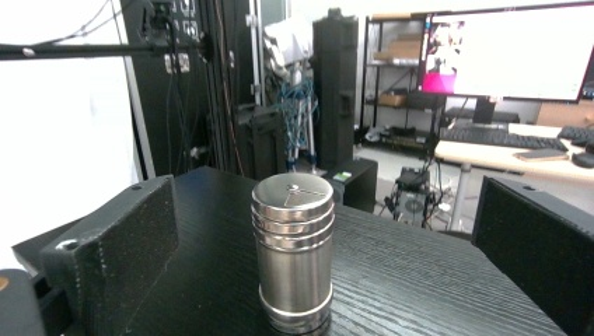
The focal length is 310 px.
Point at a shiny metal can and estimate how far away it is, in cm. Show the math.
Position in the image: (292, 196)
Edges: (258, 252), (331, 252)
Size in pixels = 331 - 258 = 73 px
Actual size ≈ 3.7 cm
Distance from the camera = focal length * actual size / size in pixels = 310 * 3.7 / 73 = 15.7 cm
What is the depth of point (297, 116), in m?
2.33
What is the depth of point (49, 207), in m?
1.47
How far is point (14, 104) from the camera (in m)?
1.32
